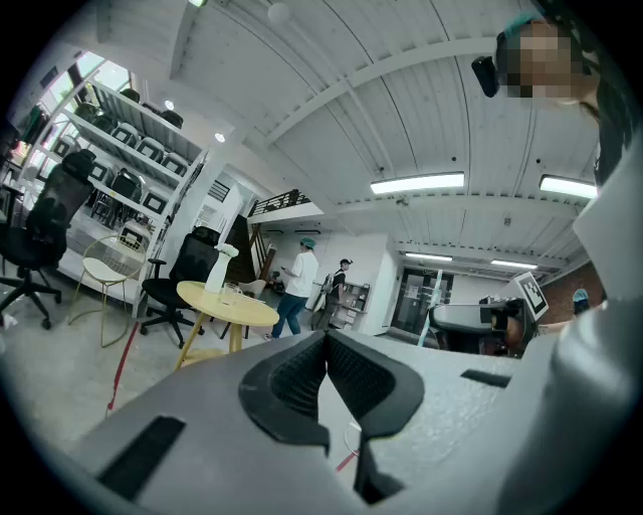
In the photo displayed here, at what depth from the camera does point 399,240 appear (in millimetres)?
4166

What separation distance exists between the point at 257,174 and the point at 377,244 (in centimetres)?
699.2

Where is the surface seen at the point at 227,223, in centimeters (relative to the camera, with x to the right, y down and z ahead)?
(-255.1, -88.4, 364.6)

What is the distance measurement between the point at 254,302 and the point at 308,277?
1043 mm

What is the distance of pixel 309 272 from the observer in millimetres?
2010

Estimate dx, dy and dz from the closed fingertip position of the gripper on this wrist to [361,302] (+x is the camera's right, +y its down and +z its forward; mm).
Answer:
(948, 1080, 3515)

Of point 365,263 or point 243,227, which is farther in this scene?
point 243,227

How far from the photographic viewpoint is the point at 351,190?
2.846m

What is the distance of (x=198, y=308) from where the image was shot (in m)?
0.496

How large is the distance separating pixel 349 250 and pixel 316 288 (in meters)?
1.420

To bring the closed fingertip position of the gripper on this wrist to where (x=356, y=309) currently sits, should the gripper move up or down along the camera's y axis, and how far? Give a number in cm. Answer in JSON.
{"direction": "down", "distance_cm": 119.2}

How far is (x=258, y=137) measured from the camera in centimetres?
196.3

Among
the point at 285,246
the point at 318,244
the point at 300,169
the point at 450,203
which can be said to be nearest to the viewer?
the point at 450,203

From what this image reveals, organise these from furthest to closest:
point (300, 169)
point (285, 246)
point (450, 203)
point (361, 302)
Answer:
point (285, 246) > point (361, 302) > point (300, 169) > point (450, 203)

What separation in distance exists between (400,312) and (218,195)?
30.857 feet

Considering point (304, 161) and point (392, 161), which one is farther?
point (304, 161)

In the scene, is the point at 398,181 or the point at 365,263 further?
the point at 365,263

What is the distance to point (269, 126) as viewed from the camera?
1.818m

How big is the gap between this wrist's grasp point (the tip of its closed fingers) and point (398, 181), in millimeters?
2142

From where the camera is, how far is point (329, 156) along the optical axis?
7.151ft

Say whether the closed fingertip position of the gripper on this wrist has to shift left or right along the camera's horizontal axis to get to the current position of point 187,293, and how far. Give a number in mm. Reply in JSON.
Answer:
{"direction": "left", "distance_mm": 639}

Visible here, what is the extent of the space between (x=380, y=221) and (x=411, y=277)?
3299mm

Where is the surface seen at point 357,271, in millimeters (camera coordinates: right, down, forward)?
(930, 388, 4024)

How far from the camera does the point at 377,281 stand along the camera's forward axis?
362.2 centimetres

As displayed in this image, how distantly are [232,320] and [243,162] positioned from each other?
837.1cm

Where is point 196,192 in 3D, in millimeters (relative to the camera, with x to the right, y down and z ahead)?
(-1602, -815, 1517)

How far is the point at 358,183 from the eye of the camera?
2587 millimetres
